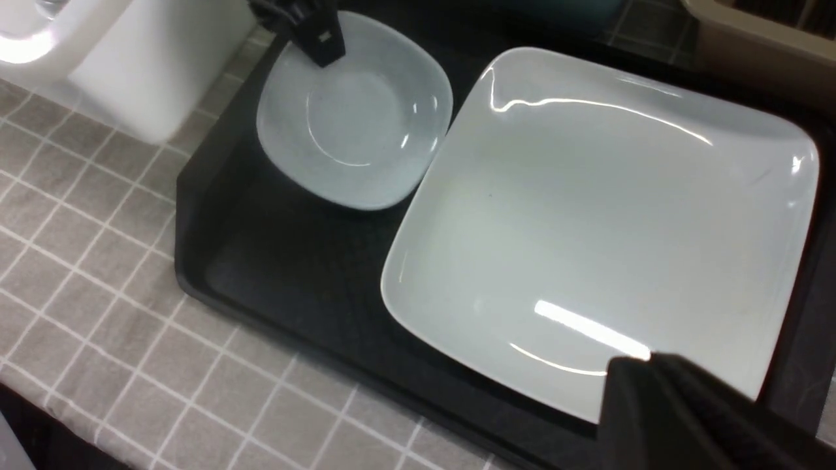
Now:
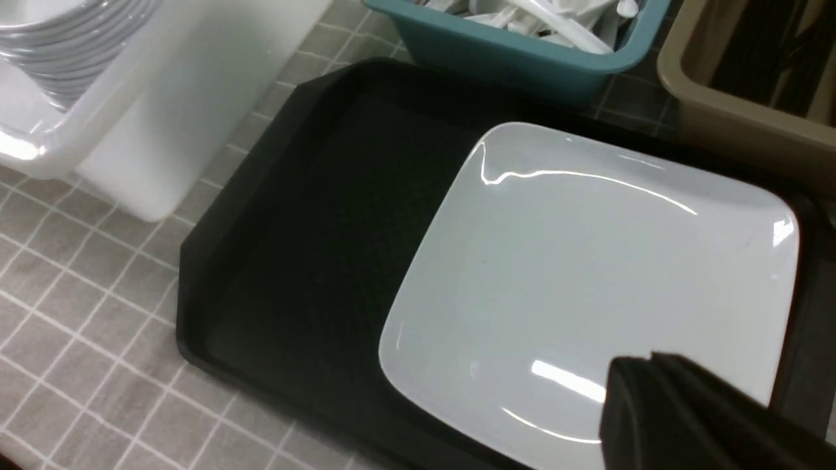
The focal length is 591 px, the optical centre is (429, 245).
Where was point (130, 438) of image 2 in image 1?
[132, 370]
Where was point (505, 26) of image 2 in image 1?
out of view
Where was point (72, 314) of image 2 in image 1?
[70, 248]
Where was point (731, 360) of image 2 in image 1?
[742, 294]
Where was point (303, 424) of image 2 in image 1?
[305, 356]
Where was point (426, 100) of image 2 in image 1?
[431, 25]
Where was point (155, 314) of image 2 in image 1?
[153, 248]
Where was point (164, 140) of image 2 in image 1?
[155, 65]
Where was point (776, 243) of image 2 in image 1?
[795, 174]
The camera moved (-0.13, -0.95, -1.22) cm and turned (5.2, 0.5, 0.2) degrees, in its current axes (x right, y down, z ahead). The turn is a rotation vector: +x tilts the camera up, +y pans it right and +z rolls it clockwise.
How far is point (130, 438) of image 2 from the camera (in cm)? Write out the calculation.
In image 1: (132, 370)
Lens distortion: small
With the camera's turn undone = (132, 370) rotated by (-5.2, -0.5, -0.2) degrees = (119, 429)
Disparity in x = 119 - 130 = -11 px
Pixels from centre = 119 - 429 = -310 px
Depth = (focal length * move right - pixels from centre * move ahead) / disparity = (591 * (-0.13) - (-310) * (-1.22)) / (-11) = (-76.83 - 378.2) / (-11) = -455.03 / (-11) = 41.4 cm
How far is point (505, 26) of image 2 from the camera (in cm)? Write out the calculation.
In image 1: out of view, so can't triangulate
Estimated depth ~ 47.7 cm
